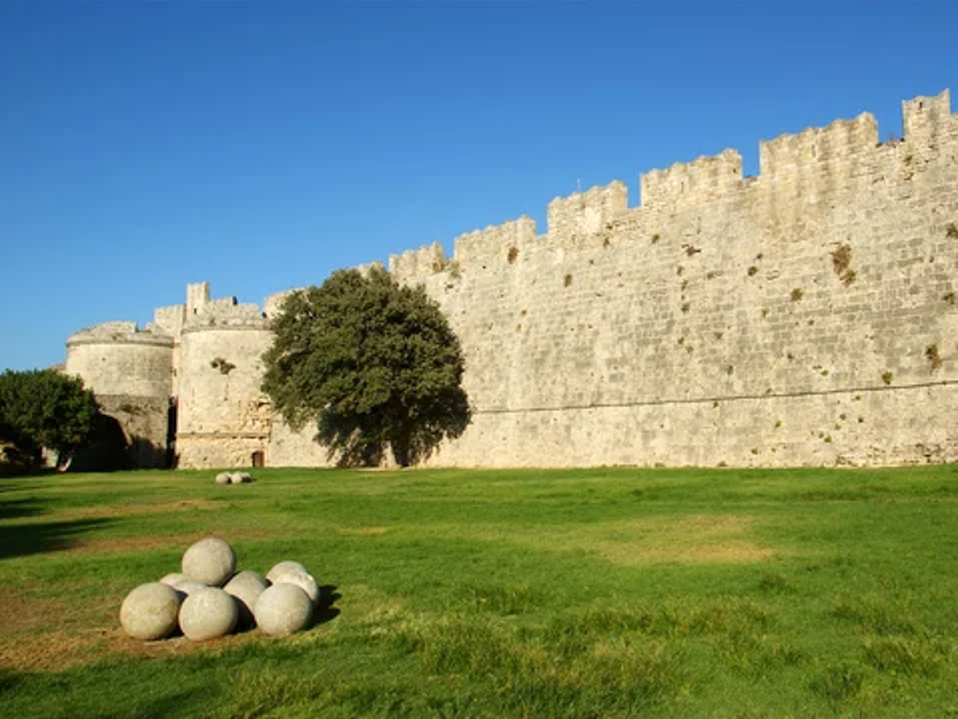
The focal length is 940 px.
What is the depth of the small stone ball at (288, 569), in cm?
828.1
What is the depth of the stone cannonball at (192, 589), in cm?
769.3
